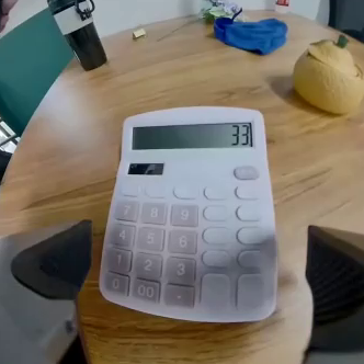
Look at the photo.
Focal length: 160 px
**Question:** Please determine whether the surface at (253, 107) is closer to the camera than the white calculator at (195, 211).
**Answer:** Nope.

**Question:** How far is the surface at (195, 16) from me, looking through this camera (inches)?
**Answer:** 17.5

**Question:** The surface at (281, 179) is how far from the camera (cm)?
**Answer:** 13.2

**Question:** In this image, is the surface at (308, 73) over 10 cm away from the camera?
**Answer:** Yep.

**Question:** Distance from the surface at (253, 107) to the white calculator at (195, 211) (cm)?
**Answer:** 14.6

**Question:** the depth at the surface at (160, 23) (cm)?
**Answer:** 45.3

